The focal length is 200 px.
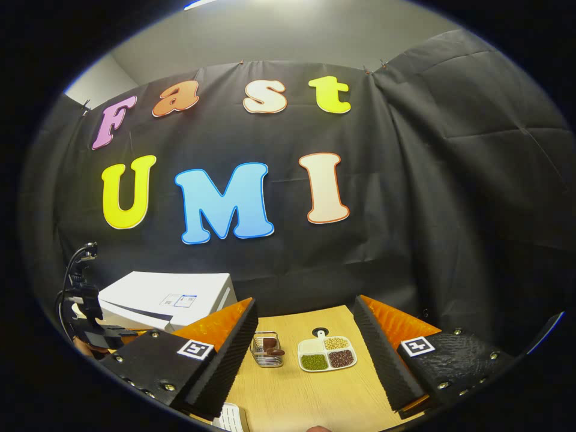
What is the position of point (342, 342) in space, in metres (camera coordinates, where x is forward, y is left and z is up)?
(0.396, -0.140, -0.390)

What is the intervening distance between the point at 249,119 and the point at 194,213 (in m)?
0.427

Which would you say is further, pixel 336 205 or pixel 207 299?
pixel 336 205

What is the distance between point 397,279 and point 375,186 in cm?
43.7

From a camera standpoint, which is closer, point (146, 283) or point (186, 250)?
point (146, 283)

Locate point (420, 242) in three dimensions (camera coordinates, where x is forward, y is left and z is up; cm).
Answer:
(57.8, -48.4, -10.7)

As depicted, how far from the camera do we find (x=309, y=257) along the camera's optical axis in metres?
0.648

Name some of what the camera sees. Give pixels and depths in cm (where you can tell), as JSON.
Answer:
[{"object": "white sheet", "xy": [230, 416]}, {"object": "microwave", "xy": [165, 300], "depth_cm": 34.1}, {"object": "small wire basket", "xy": [269, 349]}]

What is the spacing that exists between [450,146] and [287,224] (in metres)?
0.655

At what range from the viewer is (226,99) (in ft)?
1.976

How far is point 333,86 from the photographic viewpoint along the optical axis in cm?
67.9

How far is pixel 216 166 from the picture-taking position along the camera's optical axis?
0.603 meters

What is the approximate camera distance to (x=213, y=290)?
1.380ft

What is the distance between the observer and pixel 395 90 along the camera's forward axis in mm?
585

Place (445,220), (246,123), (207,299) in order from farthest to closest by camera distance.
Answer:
1. (246,123)
2. (445,220)
3. (207,299)

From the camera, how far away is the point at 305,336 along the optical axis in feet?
1.532

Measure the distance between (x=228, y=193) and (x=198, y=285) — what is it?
338 mm

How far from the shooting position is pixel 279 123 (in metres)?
0.641
